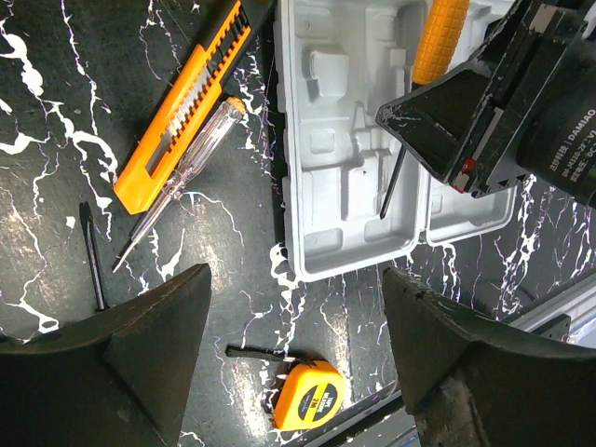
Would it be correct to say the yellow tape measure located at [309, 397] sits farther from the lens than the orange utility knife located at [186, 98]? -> yes
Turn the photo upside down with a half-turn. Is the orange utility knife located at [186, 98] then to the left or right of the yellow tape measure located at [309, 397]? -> right
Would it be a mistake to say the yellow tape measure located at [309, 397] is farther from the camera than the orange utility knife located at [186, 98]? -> no
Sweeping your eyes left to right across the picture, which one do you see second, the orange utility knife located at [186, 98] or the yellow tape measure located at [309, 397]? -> the yellow tape measure
